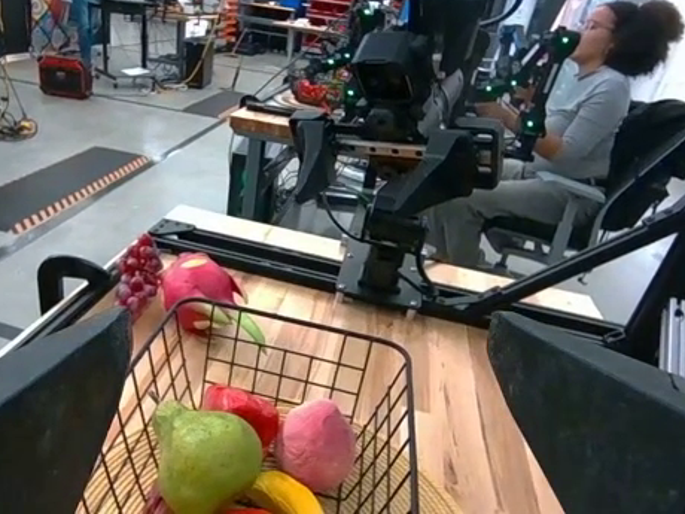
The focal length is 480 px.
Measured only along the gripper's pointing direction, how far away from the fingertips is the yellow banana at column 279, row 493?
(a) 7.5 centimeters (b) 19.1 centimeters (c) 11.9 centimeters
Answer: (b)
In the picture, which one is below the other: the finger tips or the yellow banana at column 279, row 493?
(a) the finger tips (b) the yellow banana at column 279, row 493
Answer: (b)
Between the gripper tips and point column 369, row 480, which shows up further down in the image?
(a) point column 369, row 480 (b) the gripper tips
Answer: (a)
